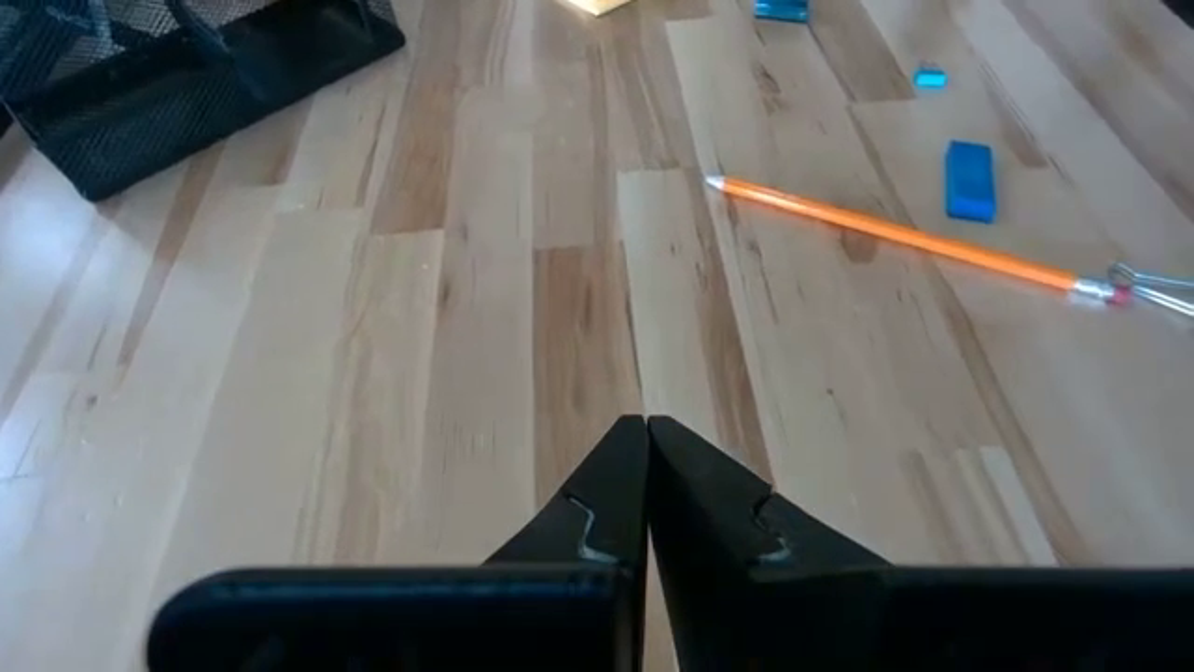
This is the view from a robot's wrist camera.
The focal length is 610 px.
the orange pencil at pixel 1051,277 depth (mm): 267
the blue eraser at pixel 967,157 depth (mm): 306
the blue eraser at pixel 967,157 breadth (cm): 2.2
